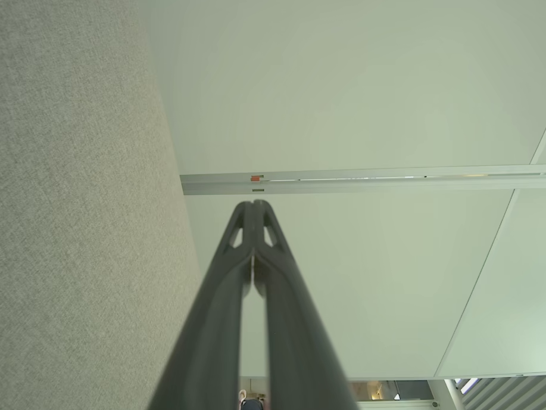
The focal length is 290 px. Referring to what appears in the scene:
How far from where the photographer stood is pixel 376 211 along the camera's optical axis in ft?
2.782

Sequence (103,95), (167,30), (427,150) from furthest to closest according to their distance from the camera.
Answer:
(427,150) → (167,30) → (103,95)

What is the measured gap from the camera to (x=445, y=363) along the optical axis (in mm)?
1219

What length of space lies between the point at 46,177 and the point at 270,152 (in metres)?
0.625

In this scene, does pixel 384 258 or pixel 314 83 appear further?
pixel 384 258

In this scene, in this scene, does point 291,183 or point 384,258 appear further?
point 384,258

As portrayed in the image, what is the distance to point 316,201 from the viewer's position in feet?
2.743

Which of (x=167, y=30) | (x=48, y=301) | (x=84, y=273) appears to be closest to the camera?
(x=48, y=301)

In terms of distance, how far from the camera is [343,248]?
3.038ft

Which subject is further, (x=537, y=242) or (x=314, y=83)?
(x=537, y=242)

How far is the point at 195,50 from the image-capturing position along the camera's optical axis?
2.068ft

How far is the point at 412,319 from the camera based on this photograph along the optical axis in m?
1.094

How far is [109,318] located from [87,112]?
0.183 m

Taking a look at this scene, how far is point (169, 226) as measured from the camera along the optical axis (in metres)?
0.407

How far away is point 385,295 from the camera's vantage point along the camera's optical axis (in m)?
1.030

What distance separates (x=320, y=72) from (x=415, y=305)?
84.8cm

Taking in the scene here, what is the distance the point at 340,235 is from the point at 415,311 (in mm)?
448

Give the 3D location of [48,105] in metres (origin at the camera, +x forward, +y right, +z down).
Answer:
(0.177, -0.152, -0.068)

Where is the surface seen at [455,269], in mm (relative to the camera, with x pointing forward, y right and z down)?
(960, 569, 200)

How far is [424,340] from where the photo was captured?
3.779 feet

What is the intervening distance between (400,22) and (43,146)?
686 millimetres

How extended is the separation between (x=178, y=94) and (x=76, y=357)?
61.7 cm

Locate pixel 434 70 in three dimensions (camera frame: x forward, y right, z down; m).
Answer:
(0.648, 0.351, -0.293)
